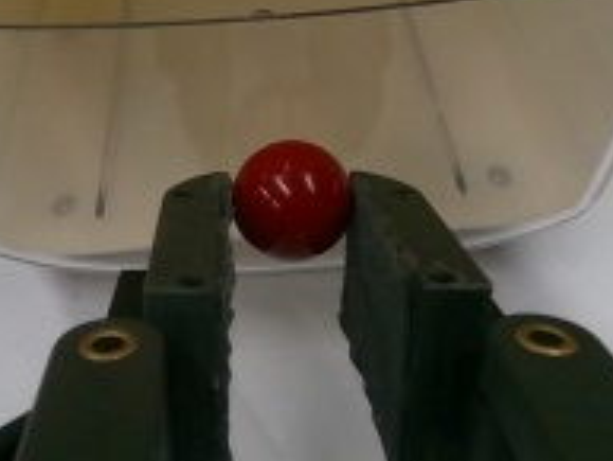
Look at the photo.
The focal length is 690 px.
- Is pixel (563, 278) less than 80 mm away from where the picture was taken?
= no
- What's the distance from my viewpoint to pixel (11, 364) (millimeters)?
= 147
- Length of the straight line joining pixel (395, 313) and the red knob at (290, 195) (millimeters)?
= 26
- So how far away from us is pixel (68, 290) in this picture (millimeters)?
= 159
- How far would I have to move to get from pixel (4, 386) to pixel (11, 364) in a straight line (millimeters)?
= 5
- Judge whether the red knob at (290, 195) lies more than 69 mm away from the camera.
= yes
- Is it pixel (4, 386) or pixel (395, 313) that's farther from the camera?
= pixel (4, 386)
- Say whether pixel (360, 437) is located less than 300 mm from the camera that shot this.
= yes
